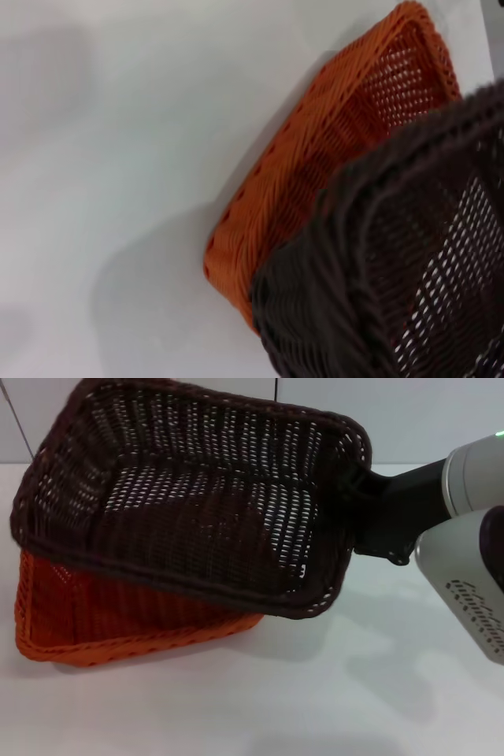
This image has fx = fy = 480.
Input: Estimate the distance between the camera and the orange basket @ [293, 163]. Measure in mm. Digits only.
Output: 319
Input: At what distance from the camera does the surface at [230, 27] appear in mm? Digits only.
Output: 369
Input: Depth-wise, the surface at [41, 122] or the surface at [207, 206]: which comes first?
Output: surface at [41, 122]
Input: What's the distance from my viewpoint to the surface at [91, 218] in mm? Digits only.
Output: 308
Input: Based on this photo, what's the distance between the orange basket @ [293, 163] and the surface at [107, 248] in mm? Digits only.
Output: 136
Input: What depth would a depth sensor at the camera report for the surface at [50, 72] in mm? Digits only.
Output: 283
